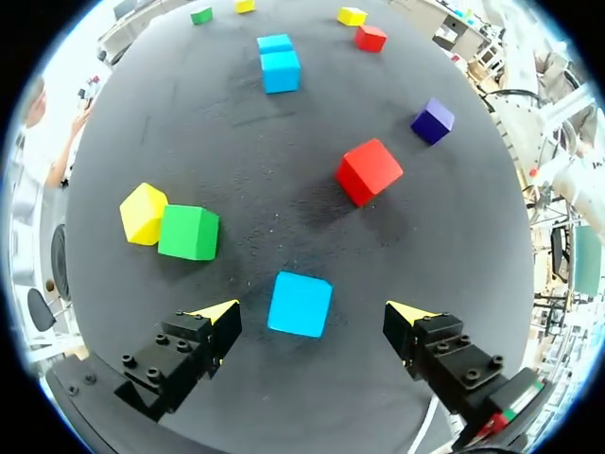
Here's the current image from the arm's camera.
How wide is the blue cube at (301, 297) where the fingers would close on it? roughly 0.029 meters
How far is the purple cube at (433, 122) to the yellow cube at (142, 210)? approx 0.237 meters
